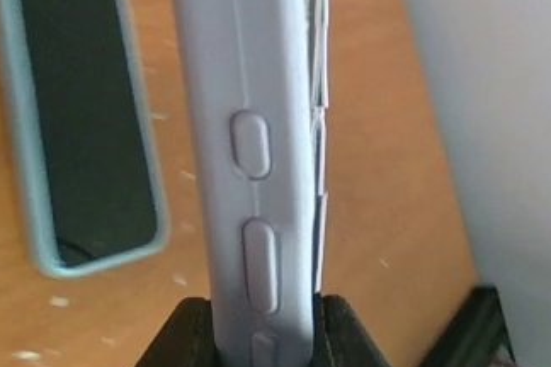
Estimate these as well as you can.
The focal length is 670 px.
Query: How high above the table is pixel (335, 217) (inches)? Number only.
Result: 0.0
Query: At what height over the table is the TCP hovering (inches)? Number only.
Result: 7.3
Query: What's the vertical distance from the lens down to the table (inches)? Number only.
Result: 9.6
